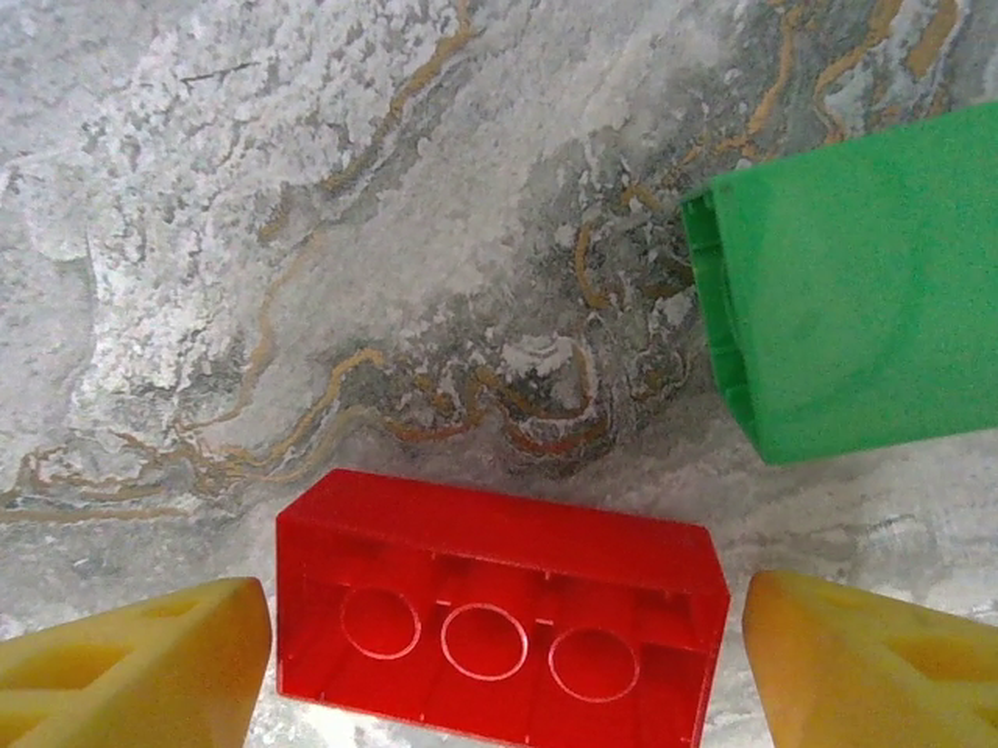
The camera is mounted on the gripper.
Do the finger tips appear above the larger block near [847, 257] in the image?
No.
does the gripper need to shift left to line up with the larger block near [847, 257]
No.
